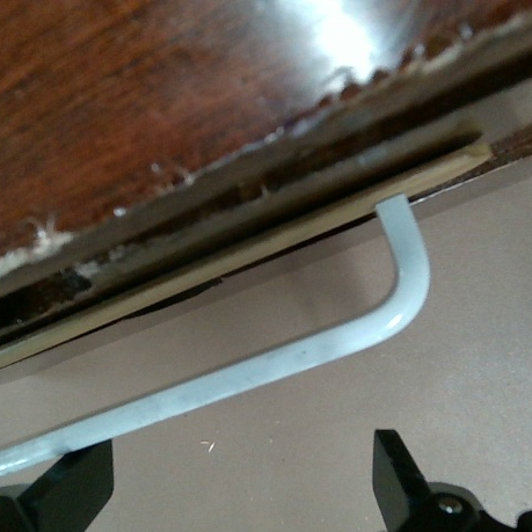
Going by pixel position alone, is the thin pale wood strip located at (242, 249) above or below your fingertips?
Above.
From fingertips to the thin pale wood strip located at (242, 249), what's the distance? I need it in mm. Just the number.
90
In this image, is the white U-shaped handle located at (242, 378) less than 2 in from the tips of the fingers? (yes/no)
No.
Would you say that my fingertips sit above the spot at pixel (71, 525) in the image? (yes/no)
Yes.
